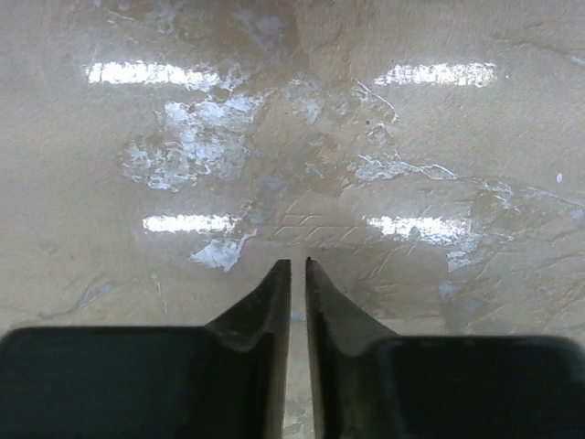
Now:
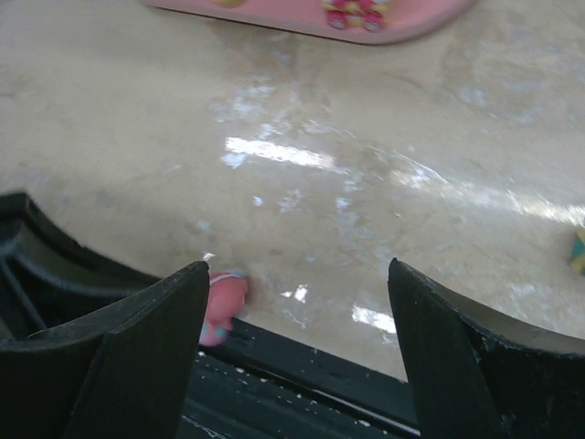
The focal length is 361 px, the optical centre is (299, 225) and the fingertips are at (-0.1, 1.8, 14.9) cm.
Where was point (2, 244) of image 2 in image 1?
out of view
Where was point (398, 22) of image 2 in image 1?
out of view
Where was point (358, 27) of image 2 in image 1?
out of view
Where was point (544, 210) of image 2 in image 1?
out of view
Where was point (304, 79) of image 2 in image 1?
[324, 69]
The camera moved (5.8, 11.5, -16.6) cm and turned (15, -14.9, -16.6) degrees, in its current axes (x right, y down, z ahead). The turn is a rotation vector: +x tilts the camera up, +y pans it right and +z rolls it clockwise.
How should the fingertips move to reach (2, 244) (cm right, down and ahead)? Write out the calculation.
Match in image 1: out of view, so can't triangulate
Depth: about 15.5 cm
Right of the camera: about -13.0 cm
Down from the camera: about 0.8 cm
From the fingertips = (right, down, depth) - fingertips = (-13.0, 0.8, 15.5) - (-0.1, 1.8, 14.9) = (-12.9, -1.0, 0.6) cm
Between the fingers? no
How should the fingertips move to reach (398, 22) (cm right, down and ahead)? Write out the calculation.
Match in image 1: out of view, so can't triangulate
Depth: about 26.4 cm
Right of the camera: about 7.4 cm
Down from the camera: about -15.0 cm
From the fingertips = (right, down, depth) - fingertips = (7.4, -15.0, 26.4) - (-0.1, 1.8, 14.9) = (7.5, -16.8, 11.5) cm
Between the fingers? no
